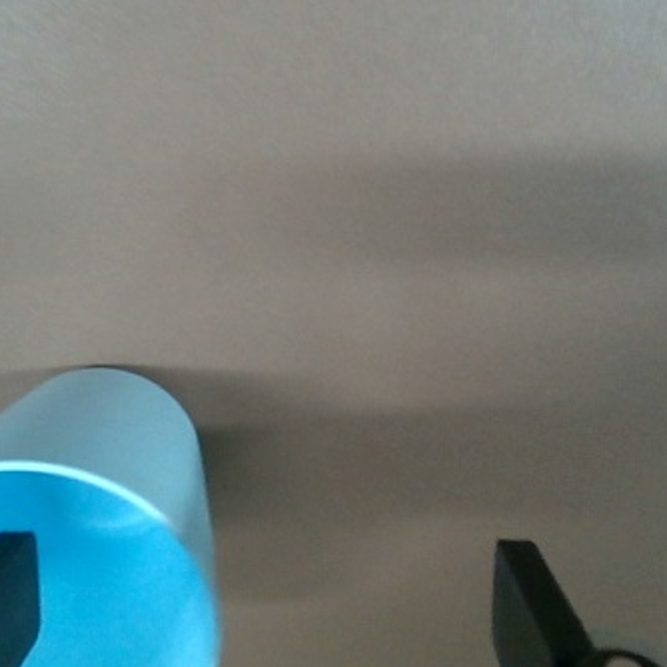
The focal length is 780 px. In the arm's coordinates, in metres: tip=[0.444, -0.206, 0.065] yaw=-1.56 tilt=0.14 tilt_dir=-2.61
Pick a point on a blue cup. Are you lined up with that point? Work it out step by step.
Blue cup: pixel (90, 464)
Where the gripper would land: (265, 441)
Offset right in the image ≈ -0.035 m
Offset up in the image ≈ 0.029 m, ignoring height (the point only appears below the landing spot because of the viewpoint)
Image right, in the arm's axes = (cos(yaw), sin(yaw)) = (cos(-1.56), sin(-1.56)) = (0.011, -1.000)
Image up, in the arm's axes = (-sin(yaw), cos(yaw)) = (1.000, 0.011)
Move = offset right × image right + offset up × image up = -0.035 × (0.011, -1.000) + 0.029 × (1.000, 0.011) = (0.029, 0.035) m
New position = tip + move = (0.444, -0.206) + (0.029, 0.035) = (0.473, -0.171) m
Distance to move = √(0.029² + 0.035²) = 0.045 m
Lined up (within 0.02 m)? 0.045 ≥ 0.02, so no
